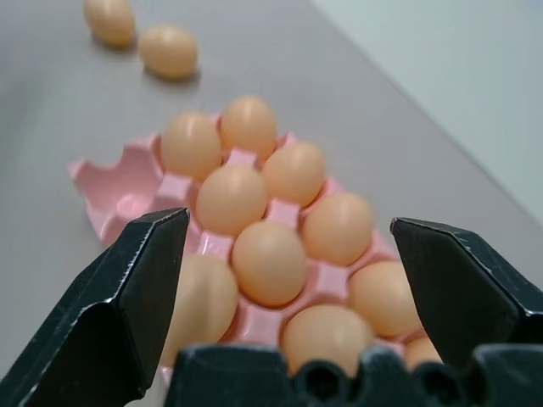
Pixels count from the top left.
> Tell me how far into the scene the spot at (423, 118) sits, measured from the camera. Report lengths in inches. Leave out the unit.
12.3
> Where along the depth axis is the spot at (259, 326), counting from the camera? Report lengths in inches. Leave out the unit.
5.8
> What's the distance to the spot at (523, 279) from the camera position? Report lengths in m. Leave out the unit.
0.063
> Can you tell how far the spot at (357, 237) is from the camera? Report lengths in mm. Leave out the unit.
175
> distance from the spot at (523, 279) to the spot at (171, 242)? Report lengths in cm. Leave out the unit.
7.7
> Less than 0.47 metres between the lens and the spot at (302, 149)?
Yes
